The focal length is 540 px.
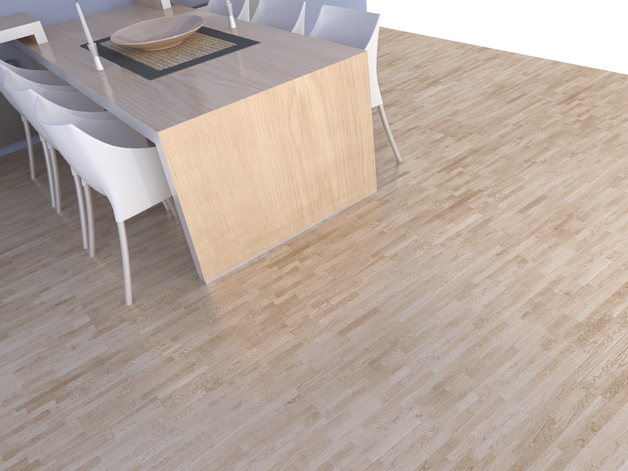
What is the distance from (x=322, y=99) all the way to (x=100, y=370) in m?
1.40

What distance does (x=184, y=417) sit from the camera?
1792 millimetres

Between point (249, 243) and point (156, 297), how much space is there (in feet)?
1.50

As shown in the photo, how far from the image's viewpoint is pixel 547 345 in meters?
1.84

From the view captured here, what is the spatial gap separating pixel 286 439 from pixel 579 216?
1619 mm

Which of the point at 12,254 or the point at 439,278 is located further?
the point at 12,254

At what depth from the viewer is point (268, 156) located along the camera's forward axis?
7.45ft

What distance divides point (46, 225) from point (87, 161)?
3.67 feet

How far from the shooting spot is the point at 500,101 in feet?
11.4

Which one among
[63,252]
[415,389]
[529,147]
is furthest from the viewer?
[529,147]

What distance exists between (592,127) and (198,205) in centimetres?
226

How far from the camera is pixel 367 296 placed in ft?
7.07

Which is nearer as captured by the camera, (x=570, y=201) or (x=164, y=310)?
(x=164, y=310)

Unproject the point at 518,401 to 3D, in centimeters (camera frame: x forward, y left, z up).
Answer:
(168, -63, -51)

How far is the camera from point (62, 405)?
6.25 ft

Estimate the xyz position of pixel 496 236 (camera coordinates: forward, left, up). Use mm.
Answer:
(2359, -791, -4)

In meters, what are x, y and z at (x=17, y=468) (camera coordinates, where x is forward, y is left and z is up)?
(1.72, 0.94, -0.74)

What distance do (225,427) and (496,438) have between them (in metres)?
0.83

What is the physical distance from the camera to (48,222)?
2.95m

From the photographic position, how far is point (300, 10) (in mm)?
3046

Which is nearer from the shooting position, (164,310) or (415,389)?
(415,389)

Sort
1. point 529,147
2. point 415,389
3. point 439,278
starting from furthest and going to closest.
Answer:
point 529,147 → point 439,278 → point 415,389

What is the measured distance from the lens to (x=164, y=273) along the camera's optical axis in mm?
2449
